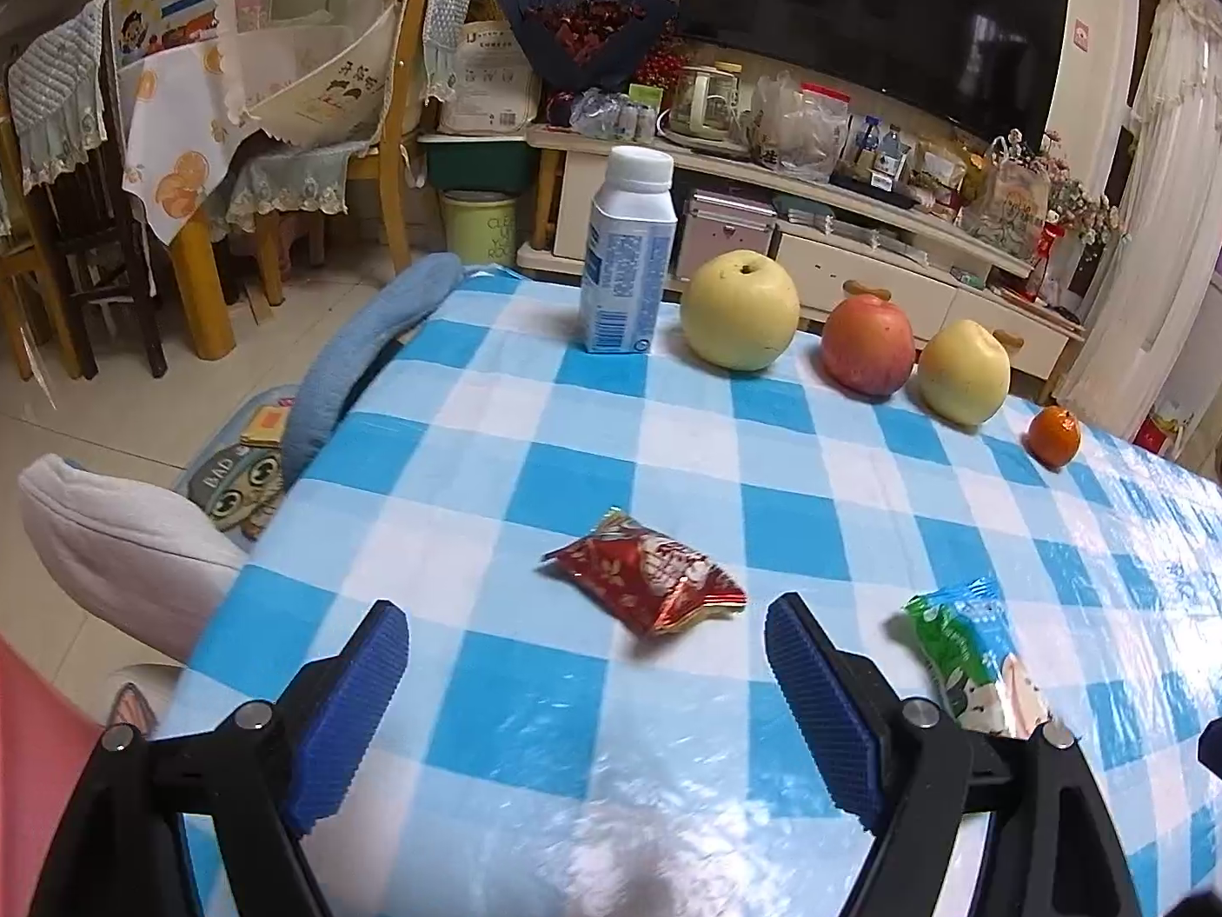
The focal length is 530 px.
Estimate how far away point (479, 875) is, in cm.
12.6
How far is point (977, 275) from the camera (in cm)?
116.6
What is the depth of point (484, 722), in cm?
16.6
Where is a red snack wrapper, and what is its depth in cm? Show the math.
Position in the image: (653, 584)
Opposite edges: (616, 615), (676, 542)
Size in pixels = √((676 - 616)² + (615 - 542)²) = 94 px
True size ≈ 3.7 cm
Depth = focal length · true size / size in pixels = 530 · 3.7 / 94 = 20.9 cm
